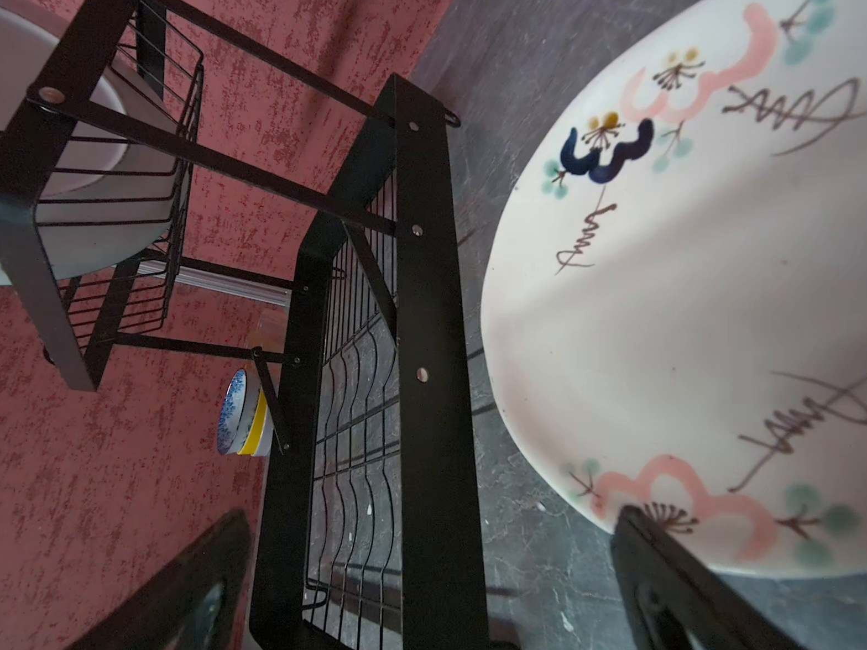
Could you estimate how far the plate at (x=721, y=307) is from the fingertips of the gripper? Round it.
It measures 13 cm.
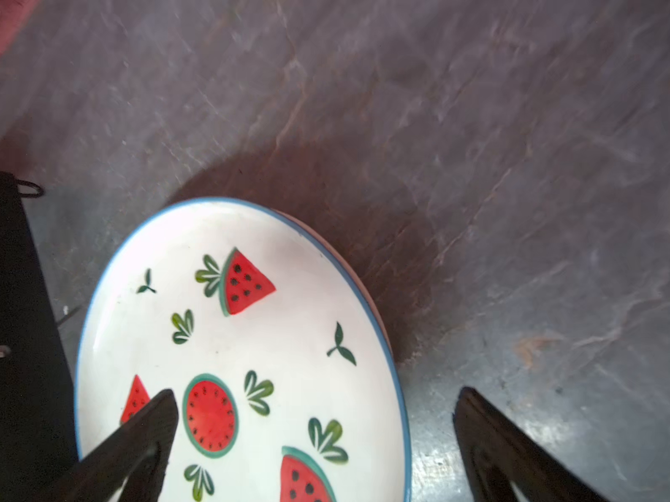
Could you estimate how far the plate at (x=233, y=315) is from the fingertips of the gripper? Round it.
It measures 8 cm.
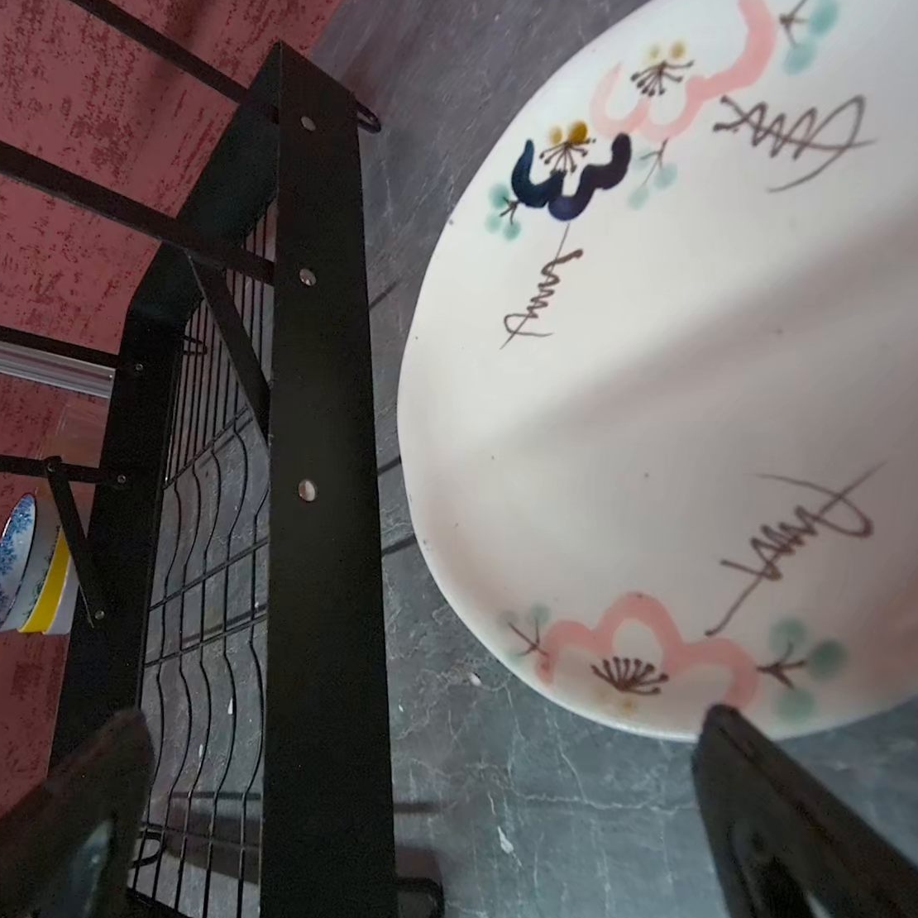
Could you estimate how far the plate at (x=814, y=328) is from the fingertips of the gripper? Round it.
It measures 13 cm.
